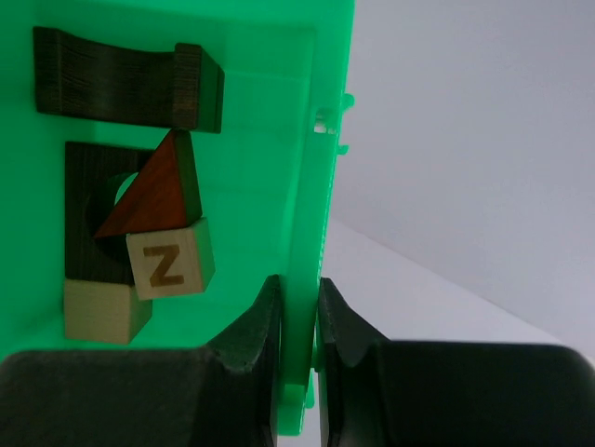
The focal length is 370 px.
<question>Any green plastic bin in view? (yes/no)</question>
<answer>Yes</answer>
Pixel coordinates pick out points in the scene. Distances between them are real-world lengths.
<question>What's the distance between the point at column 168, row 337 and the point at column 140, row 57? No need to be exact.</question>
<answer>The distance is about 0.15 m.</answer>
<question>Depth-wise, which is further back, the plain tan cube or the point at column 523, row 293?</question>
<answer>The point at column 523, row 293 is more distant.</answer>
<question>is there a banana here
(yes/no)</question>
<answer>No</answer>
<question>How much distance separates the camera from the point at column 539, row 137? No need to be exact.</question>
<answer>Depth: 0.41 m.</answer>
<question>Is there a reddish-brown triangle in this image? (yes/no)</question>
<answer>Yes</answer>
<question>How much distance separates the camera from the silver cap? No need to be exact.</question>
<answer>This image doesn't seem to have a silver cap in it.</answer>
